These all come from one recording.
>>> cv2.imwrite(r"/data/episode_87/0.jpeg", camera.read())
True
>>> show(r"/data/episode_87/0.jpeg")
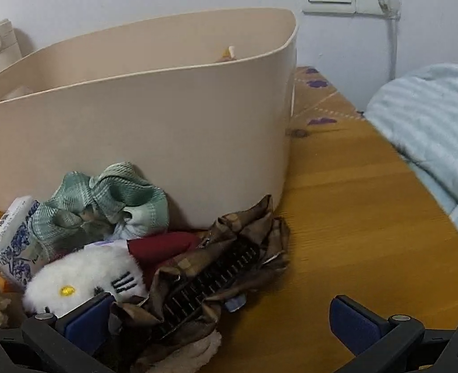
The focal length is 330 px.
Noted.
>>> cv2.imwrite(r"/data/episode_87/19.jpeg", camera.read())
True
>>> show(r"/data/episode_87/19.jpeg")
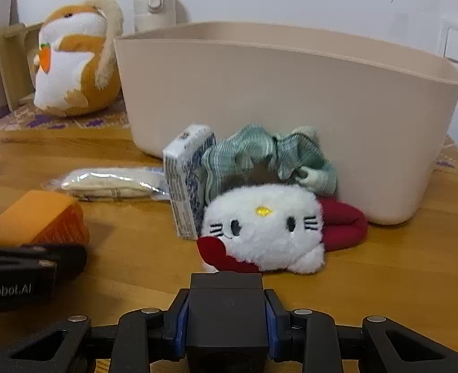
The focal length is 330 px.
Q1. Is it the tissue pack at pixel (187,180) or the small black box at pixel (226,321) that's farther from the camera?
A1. The tissue pack

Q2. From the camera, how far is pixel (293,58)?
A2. 18.7 cm

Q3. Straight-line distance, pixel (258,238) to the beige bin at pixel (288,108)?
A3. 8.7 cm

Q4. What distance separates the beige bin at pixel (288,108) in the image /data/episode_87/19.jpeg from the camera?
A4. 20.8 cm

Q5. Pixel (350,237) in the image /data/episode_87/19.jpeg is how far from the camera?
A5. 20.7 cm

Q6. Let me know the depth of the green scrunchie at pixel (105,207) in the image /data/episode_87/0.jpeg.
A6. 17.2 cm

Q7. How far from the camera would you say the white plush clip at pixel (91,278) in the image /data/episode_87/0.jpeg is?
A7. 14.7 cm

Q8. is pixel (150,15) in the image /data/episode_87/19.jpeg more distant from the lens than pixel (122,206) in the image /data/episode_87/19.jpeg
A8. Yep

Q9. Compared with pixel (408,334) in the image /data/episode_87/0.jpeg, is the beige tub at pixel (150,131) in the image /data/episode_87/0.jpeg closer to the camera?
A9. Nope

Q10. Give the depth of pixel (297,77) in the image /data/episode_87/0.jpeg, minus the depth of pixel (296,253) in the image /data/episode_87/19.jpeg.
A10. 27.7 cm

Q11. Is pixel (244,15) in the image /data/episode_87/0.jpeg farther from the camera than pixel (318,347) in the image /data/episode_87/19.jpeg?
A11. Yep

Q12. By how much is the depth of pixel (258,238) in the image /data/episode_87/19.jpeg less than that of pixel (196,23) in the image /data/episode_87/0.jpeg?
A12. 14.1 cm

